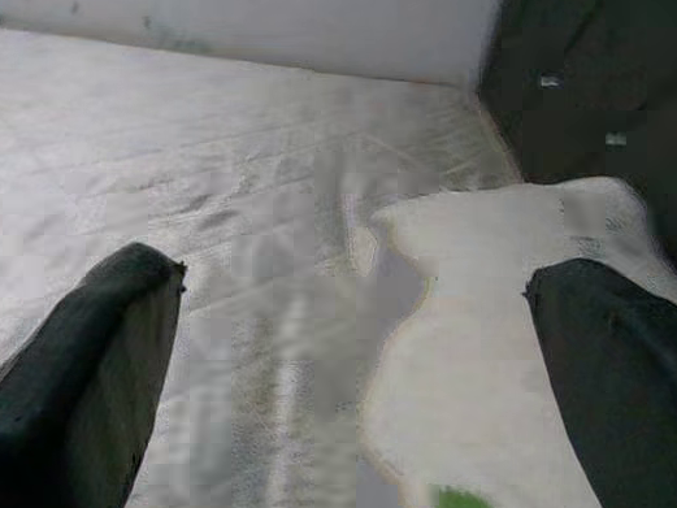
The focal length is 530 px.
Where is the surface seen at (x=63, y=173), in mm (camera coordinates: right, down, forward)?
(-409, -119, 772)

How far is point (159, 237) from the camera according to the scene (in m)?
0.68

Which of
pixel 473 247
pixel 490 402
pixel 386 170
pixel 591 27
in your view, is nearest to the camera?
pixel 490 402

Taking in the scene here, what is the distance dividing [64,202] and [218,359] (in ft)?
1.18

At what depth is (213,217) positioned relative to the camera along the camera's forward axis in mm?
733

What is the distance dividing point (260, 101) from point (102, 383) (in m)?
1.07

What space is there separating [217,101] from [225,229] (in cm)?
44.5

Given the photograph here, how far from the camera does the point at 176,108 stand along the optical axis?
1.01m

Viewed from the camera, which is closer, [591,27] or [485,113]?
[591,27]

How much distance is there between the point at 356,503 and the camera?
1.435 feet

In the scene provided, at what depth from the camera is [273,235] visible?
2.357 ft

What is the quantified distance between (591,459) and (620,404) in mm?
14

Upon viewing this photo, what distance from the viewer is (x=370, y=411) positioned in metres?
0.41

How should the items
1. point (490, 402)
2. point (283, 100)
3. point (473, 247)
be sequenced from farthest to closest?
point (283, 100), point (473, 247), point (490, 402)

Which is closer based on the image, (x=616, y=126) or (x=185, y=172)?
(x=616, y=126)

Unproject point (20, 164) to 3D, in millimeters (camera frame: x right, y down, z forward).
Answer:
(-478, -134, 778)

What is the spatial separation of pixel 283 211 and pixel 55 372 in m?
0.72

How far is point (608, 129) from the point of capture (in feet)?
2.25

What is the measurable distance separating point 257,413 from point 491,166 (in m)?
0.66

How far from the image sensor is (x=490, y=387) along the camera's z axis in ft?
1.19

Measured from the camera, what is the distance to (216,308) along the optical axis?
59.1cm

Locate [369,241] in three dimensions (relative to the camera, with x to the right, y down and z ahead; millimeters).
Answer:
(35, -15, 617)

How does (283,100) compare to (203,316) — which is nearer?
(203,316)
